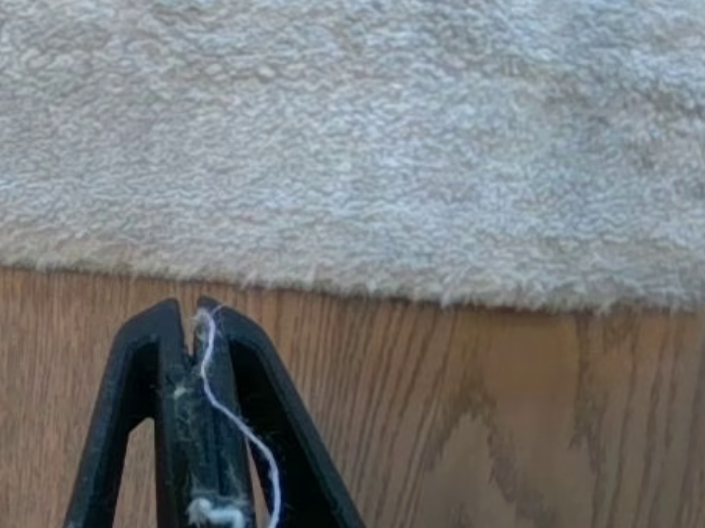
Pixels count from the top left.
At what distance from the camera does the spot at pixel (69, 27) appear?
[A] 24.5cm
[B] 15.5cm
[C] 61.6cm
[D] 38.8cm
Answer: D
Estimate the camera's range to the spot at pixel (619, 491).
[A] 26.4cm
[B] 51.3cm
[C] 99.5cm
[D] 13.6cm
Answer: B
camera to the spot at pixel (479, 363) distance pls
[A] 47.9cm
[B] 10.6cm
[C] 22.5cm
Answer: A
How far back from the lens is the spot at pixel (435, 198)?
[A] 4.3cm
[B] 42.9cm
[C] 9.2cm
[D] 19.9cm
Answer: B
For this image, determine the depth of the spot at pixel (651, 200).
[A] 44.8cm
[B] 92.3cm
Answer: A
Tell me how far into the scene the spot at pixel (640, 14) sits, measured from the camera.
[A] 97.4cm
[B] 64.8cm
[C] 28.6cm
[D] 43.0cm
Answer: D
